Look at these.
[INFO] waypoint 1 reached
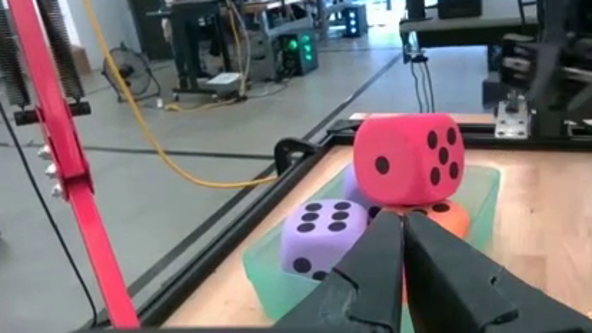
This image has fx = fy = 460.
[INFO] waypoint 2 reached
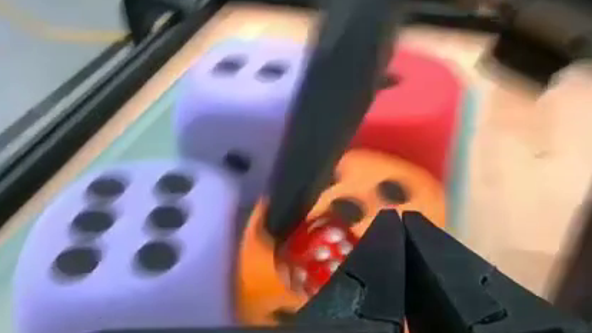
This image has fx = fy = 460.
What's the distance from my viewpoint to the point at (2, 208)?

It's 1 foot away.

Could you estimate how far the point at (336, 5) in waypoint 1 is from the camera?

Looks like 17 feet.

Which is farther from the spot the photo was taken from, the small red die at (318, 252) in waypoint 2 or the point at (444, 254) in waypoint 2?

The small red die at (318, 252) in waypoint 2 is farther.

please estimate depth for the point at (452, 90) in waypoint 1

Looks like 11 feet.

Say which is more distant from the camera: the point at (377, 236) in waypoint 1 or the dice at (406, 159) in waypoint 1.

The dice at (406, 159) in waypoint 1 sits farther back.

